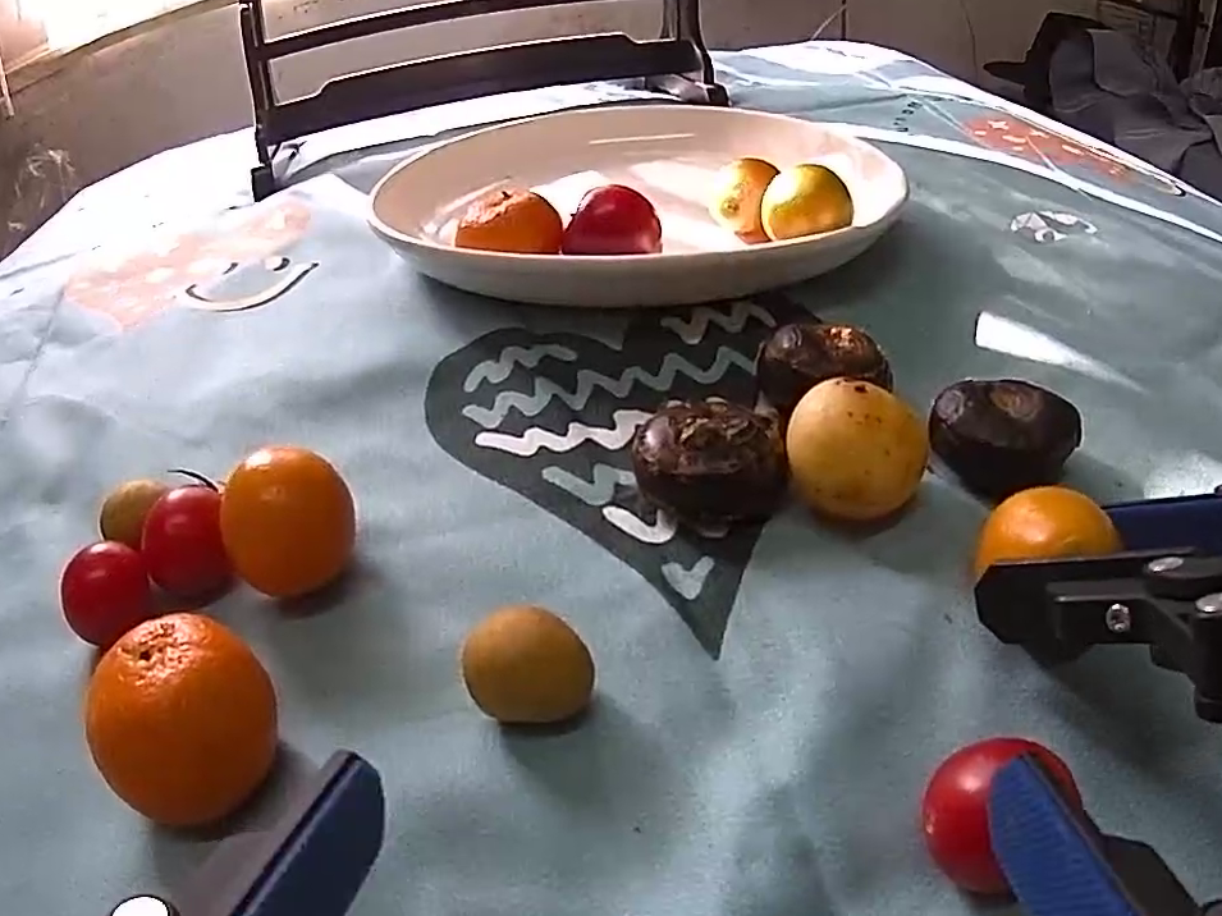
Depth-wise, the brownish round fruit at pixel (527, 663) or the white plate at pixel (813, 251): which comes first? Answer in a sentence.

The brownish round fruit is closest.

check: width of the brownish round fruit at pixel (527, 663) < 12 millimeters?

Nope

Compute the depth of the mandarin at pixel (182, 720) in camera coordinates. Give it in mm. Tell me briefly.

About 129 millimeters from the camera.

